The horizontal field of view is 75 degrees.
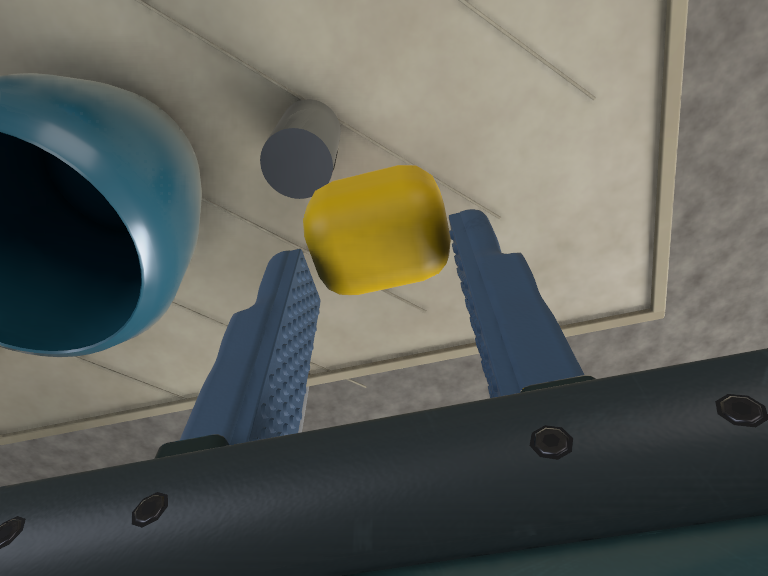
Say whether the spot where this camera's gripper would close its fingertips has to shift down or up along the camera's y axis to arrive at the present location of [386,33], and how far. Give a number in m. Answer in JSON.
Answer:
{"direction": "up", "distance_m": 0.209}

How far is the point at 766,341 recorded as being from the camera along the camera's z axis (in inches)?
60.79

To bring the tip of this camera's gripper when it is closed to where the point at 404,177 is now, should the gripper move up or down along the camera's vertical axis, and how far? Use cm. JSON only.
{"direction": "up", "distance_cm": 2.4}

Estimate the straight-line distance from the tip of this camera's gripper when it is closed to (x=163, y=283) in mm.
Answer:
267

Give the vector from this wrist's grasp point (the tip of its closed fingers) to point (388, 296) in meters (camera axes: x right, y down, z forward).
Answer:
(0.006, 0.018, 0.421)

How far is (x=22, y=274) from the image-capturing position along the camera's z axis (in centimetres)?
44.6

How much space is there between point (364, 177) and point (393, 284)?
3.4cm

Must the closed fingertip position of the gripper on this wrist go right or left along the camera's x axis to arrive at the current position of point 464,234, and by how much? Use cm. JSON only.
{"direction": "right", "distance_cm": 2.2}

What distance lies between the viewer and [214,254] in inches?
21.30

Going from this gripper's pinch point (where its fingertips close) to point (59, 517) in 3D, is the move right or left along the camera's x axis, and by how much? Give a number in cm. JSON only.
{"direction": "left", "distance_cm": 4.2}

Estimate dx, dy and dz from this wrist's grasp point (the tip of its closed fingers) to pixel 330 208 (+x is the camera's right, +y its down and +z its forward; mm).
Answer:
(-15, -14, -9)

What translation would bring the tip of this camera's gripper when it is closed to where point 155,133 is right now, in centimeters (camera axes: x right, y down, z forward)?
(-17.2, -10.8, 22.5)

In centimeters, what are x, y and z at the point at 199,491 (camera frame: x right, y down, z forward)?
(-2.4, 2.6, 6.4)

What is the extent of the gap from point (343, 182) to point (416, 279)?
3.7 centimetres

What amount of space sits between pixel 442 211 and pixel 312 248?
40 mm

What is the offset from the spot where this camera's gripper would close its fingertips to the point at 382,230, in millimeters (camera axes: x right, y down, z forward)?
(0, -8, -10)

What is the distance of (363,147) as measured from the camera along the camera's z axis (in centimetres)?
48.1

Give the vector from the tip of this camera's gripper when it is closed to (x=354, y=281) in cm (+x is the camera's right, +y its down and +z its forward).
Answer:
(-0.8, 0.7, -0.1)

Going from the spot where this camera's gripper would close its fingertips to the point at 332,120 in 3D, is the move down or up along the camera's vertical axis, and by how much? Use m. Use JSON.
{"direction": "up", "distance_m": 0.138}

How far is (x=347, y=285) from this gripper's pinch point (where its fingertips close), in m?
0.013
